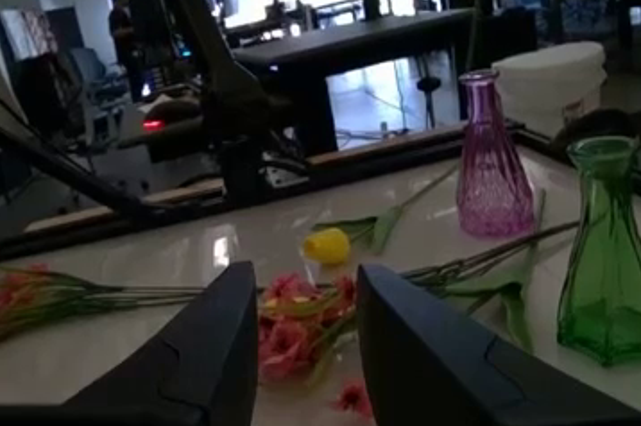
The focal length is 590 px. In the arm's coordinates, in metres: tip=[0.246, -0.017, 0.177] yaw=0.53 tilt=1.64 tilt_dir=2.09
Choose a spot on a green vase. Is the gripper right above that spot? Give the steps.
Green vase: at (615, 306)
Spot straight below the gripper: below the image
Error right in the image ≈ 0.170 m
Error up in the image ≈ 0.209 m
Image right, in the arm's axes = (cos(yaw), sin(yaw)) = (cos(0.53), sin(0.53)) = (0.863, 0.506)
Image up, in the arm's axes = (-sin(yaw), cos(yaw)) = (-0.506, 0.863)
Move = error right × image right + error up × image up = 0.170 × (0.863, 0.506) + 0.209 × (-0.506, 0.863) = (0.041, 0.266) m
New position = tip + move = (0.246, -0.017) + (0.041, 0.266) = (0.287, 0.249) m
Distance to move = √(0.041² + 0.266²) = 0.269 m
Lined up (within 0.02 m)? 0.269 ≥ 0.02, so no
